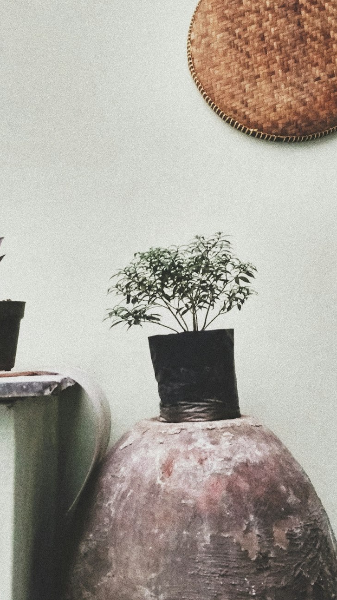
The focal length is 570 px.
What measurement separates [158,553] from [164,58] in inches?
49.5

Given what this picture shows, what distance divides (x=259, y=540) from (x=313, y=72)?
120cm

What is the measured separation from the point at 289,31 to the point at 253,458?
1153mm

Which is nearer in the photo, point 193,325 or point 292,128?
point 193,325

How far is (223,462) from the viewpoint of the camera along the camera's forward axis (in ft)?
3.53

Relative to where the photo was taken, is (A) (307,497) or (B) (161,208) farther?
(B) (161,208)

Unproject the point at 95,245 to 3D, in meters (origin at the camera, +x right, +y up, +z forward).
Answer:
(-0.19, 0.15, 1.55)

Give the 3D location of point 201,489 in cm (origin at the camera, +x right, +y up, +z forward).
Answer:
(6, -35, 105)

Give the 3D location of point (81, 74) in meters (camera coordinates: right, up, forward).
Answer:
(-0.24, 0.62, 1.59)

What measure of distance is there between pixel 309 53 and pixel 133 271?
812 millimetres

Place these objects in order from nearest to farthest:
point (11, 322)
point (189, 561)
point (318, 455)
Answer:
point (189, 561), point (11, 322), point (318, 455)

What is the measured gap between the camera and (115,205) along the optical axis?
1.56m

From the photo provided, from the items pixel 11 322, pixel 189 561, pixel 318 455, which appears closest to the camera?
pixel 189 561

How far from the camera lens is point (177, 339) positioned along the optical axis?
1.19 m

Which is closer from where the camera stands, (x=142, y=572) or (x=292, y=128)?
(x=142, y=572)

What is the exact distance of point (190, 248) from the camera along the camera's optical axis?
1.51 metres

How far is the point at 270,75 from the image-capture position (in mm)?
1563

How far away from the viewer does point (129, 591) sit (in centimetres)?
101

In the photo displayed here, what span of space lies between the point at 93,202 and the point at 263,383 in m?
0.67

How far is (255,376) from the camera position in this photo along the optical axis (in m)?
1.53

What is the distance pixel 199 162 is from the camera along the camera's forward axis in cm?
158

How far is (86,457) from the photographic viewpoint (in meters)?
1.49

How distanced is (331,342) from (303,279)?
188mm
